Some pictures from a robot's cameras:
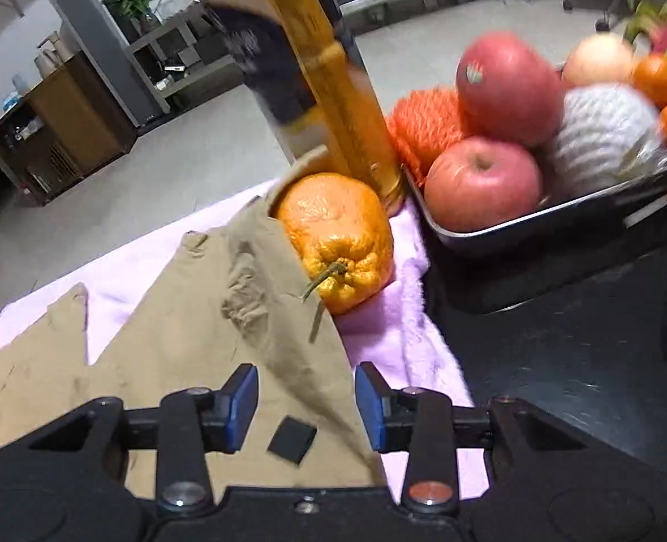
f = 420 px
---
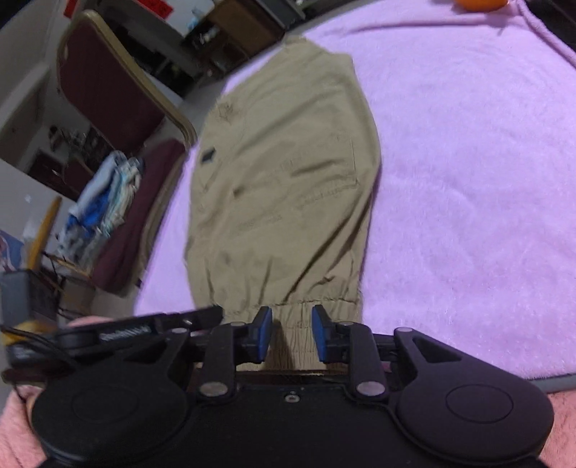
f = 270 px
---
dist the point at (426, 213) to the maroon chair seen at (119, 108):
725 mm
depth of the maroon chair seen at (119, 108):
512 mm
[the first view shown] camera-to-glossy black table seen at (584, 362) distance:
221 mm
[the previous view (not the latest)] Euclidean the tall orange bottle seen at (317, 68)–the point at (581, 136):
180 mm
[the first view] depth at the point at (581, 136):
234 mm
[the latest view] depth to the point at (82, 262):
485 mm
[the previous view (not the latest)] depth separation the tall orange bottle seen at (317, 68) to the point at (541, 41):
995 mm
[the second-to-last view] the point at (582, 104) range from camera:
240 mm
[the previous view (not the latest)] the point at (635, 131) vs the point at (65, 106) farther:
the point at (65, 106)
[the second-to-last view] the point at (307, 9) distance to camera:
226 mm
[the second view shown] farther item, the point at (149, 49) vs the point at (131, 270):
the point at (149, 49)
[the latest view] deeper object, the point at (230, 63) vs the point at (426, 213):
the point at (230, 63)
